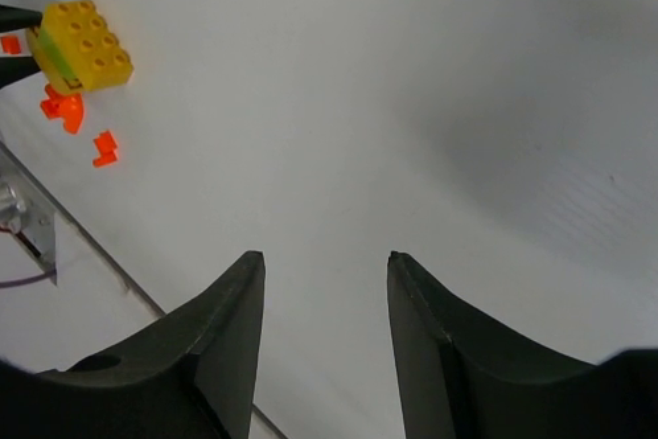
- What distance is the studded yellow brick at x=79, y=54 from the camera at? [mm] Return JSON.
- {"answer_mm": 362}
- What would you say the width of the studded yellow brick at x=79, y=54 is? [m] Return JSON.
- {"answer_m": 0.057}
